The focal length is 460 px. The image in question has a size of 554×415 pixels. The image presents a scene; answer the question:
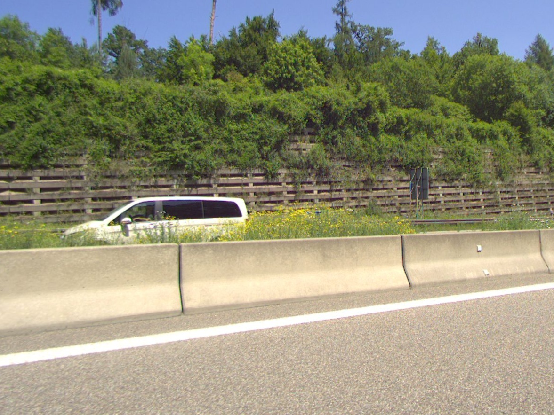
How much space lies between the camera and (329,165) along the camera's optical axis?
33.6 metres

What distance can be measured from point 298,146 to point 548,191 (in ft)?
92.4

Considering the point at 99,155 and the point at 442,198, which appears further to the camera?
the point at 442,198

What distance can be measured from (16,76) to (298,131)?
17039mm

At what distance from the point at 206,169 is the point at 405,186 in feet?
52.7

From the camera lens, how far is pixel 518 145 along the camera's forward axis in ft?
141

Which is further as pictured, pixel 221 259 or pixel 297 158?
pixel 297 158

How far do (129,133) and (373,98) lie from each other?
59.3 ft

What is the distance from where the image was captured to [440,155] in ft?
127

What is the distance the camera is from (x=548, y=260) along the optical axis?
870 centimetres

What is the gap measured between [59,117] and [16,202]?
4954 mm

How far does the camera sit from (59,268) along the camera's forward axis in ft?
17.6

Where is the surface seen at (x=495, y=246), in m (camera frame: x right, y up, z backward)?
(4.05, -0.70, -8.22)

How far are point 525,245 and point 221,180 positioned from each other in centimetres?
2346

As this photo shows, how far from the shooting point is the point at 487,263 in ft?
26.3

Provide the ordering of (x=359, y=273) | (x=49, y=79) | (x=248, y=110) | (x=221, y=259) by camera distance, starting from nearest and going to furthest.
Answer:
(x=221, y=259) → (x=359, y=273) → (x=49, y=79) → (x=248, y=110)

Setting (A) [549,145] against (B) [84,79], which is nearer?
(B) [84,79]

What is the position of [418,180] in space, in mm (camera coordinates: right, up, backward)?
(10543, 1943, -33598)

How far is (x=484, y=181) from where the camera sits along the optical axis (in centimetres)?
4005

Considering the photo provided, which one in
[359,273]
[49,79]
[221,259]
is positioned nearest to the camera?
[221,259]

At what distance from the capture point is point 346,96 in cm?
3422

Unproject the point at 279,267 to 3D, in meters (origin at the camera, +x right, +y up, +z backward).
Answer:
(0.05, -0.79, -6.46)

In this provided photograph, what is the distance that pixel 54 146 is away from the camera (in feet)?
87.3
